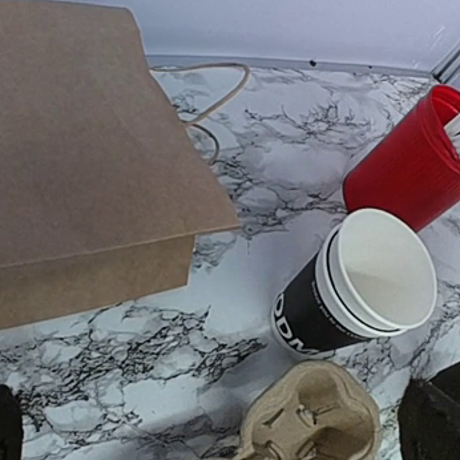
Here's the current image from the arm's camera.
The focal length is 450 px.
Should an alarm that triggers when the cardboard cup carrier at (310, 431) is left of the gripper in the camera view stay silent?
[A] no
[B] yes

[B]

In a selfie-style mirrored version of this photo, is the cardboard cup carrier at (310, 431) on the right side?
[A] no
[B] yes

[A]

